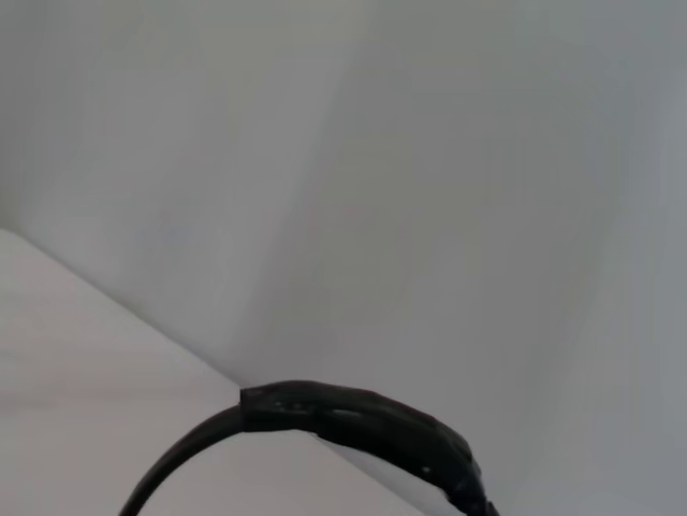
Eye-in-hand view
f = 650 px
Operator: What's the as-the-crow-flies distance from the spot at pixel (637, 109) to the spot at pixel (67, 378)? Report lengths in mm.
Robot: 443
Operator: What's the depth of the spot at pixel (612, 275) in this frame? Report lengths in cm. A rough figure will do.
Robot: 44
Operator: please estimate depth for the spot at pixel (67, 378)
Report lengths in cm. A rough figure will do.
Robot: 48
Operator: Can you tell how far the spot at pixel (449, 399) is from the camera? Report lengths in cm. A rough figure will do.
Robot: 50
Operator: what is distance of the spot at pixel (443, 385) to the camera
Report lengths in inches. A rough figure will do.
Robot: 20
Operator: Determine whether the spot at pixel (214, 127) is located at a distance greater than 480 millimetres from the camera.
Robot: Yes
